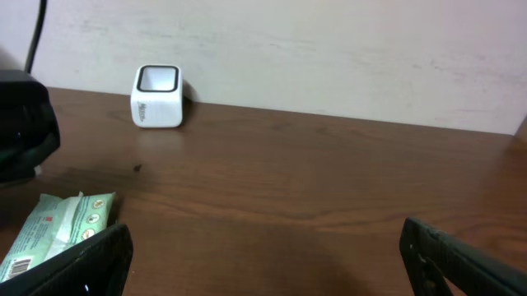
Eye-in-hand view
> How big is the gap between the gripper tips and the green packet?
261 millimetres
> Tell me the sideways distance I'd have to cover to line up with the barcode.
left by 206 millimetres
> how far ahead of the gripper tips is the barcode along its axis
91 millimetres
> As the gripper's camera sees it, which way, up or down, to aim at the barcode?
down
